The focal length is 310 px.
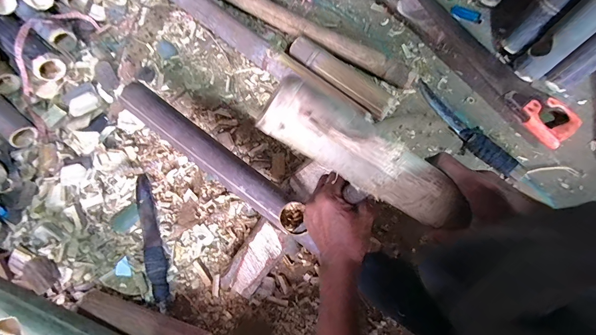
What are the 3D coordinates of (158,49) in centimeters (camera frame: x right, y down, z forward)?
(-33.1, -28.1, 72.5)

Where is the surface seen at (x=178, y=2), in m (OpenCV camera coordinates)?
(-0.284, -0.393, 0.726)

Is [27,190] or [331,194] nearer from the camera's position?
[331,194]

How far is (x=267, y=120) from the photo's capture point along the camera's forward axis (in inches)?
11.53

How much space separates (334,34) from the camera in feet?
2.226

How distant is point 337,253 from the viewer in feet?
1.240

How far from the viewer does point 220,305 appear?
1.939 feet

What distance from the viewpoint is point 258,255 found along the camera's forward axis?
568 millimetres

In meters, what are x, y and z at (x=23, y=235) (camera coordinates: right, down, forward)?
(-0.562, 0.138, 0.627)

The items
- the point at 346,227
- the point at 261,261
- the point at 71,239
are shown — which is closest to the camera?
the point at 346,227

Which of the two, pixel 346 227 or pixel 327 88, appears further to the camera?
pixel 327 88

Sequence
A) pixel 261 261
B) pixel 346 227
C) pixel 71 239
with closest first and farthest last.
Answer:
pixel 346 227 → pixel 261 261 → pixel 71 239

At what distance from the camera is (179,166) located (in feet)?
2.183

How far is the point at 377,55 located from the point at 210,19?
0.388 m

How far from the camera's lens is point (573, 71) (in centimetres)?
65.4

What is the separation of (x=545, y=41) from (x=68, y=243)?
1.072 m

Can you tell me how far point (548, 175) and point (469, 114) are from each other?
0.691ft

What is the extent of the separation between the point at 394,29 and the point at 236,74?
0.398m

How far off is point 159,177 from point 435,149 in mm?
599

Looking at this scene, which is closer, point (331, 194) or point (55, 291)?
point (331, 194)

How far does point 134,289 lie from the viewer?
0.604 metres

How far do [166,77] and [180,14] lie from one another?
0.169 metres

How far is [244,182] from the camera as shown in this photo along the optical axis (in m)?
0.553
